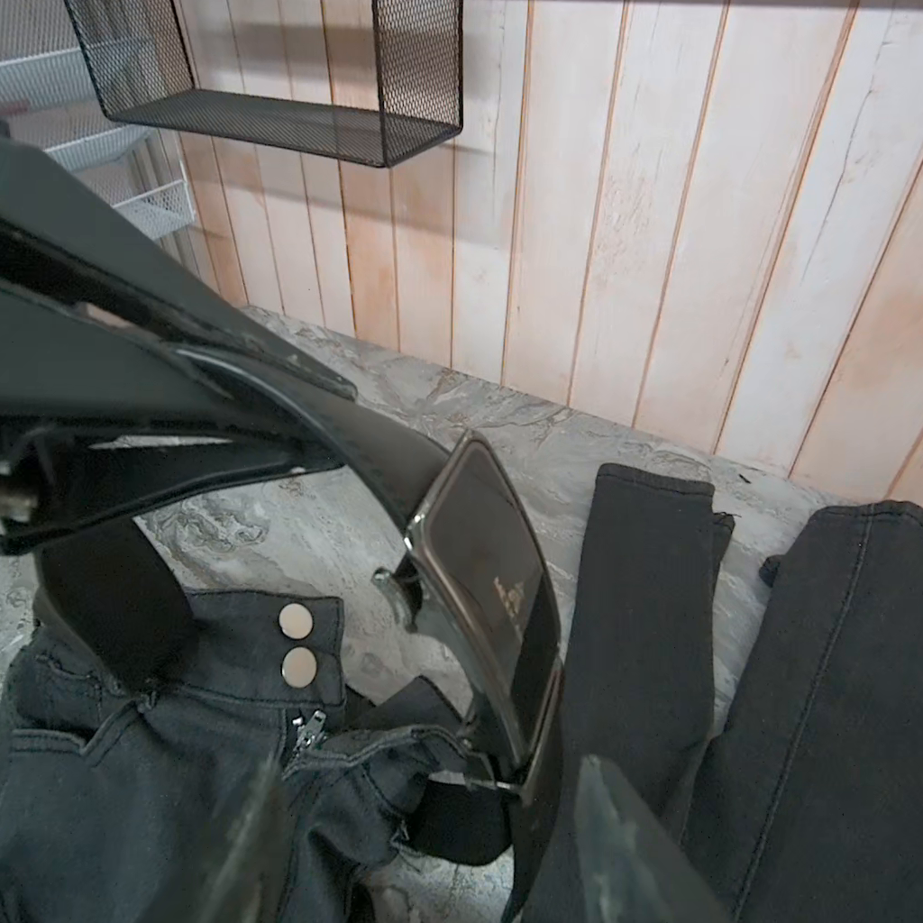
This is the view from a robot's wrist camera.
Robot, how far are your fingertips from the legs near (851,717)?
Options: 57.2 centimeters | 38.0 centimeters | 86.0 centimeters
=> 38.0 centimeters
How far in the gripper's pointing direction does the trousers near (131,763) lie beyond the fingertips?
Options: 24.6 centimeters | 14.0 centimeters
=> 14.0 centimeters
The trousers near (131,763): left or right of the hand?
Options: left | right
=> left
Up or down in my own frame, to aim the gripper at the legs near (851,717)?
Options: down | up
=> down
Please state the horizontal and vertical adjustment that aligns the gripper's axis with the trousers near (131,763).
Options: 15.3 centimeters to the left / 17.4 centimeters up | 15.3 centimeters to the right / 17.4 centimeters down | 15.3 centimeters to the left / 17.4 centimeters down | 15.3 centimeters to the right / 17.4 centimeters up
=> 15.3 centimeters to the left / 17.4 centimeters down
